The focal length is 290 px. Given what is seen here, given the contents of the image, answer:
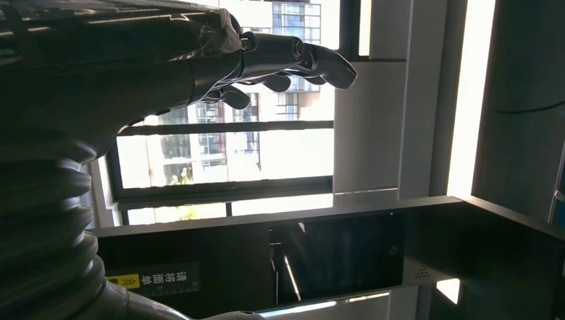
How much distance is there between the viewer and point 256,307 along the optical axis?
0.42 meters
